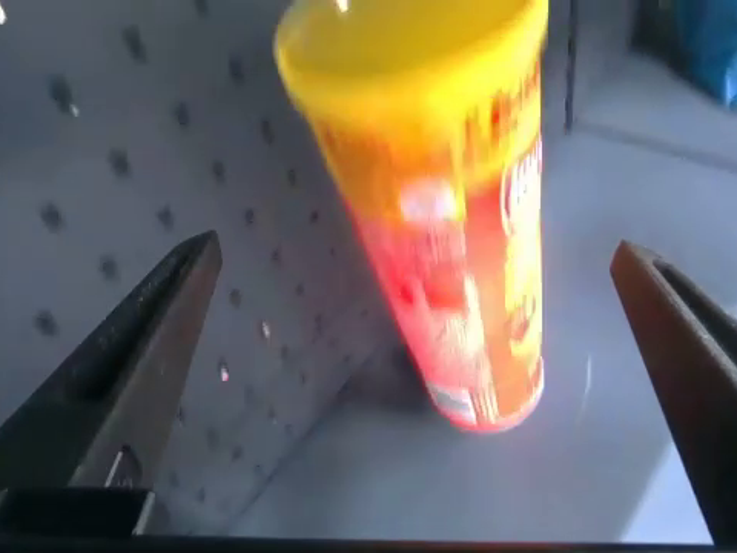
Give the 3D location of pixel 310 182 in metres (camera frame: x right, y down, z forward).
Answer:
(-0.023, -0.039, 0.207)

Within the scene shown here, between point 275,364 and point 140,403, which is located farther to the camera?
point 275,364

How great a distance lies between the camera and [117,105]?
5.59 inches

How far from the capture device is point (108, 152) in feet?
0.475

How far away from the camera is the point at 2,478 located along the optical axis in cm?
6.5

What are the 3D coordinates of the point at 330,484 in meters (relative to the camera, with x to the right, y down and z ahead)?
(-0.019, 0.106, 0.254)

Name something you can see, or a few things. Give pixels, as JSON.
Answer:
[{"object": "back can", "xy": [461, 231]}]

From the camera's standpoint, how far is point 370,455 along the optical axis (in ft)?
0.844

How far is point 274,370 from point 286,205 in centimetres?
8.2

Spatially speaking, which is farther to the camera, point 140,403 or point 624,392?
point 624,392

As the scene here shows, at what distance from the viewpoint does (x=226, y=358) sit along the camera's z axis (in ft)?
0.697

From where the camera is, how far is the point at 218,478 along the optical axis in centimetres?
23.9

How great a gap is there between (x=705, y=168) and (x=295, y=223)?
29.9cm

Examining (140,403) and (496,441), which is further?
(496,441)

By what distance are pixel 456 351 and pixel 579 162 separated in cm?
23.8

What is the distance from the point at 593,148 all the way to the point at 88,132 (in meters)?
0.346

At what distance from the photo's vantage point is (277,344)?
0.758 feet

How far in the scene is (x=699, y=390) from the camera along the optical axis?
0.089 metres
